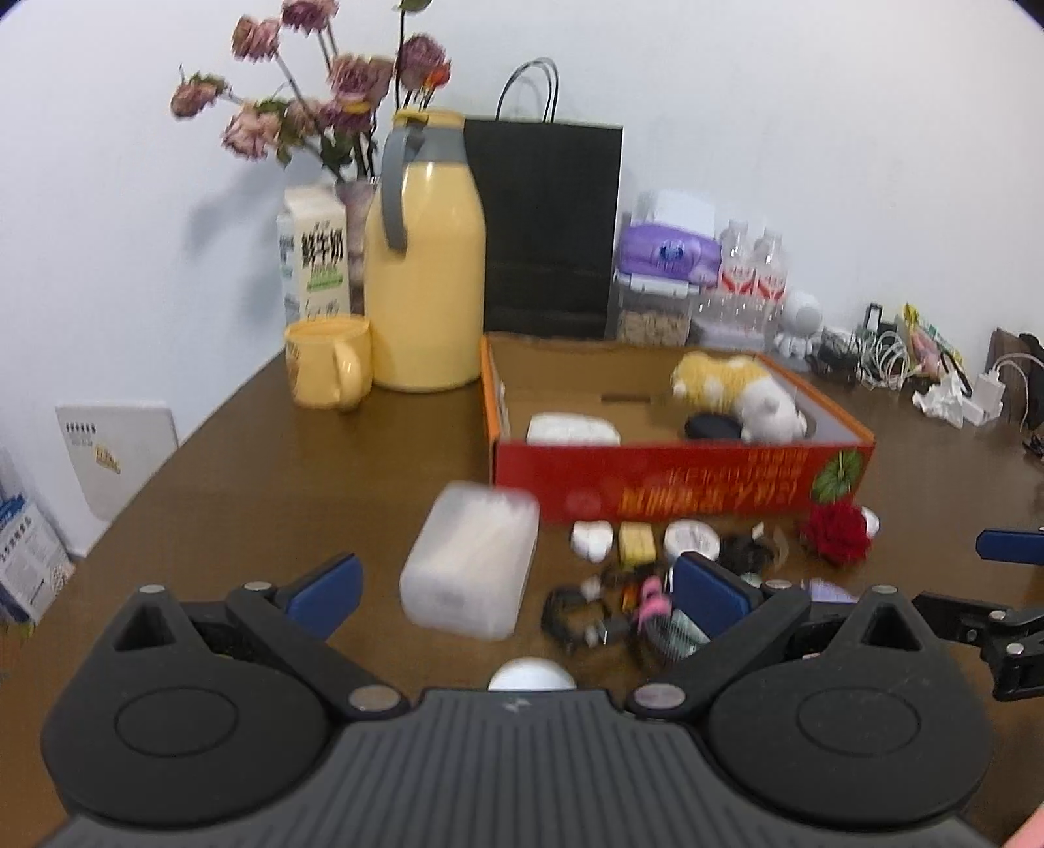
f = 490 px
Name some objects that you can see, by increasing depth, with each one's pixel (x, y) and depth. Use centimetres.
white plastic box: [465, 572]; 24.3 cm
red flower: [836, 531]; 30.0 cm
red cardboard box: [655, 473]; 31.9 cm
red flower: [439, 77]; 40.1 cm
yellow and white plush toy: [740, 387]; 42.7 cm
yellow mug: [329, 360]; 45.9 cm
yellow thermos jug: [425, 263]; 47.2 cm
milk carton: [312, 222]; 51.3 cm
flower vase: [357, 195]; 54.3 cm
black paper bag: [548, 192]; 57.4 cm
purple tissue pack: [651, 249]; 58.5 cm
clear plastic water bottle: [736, 273]; 68.2 cm
clear plastic water bottle: [769, 259]; 68.6 cm

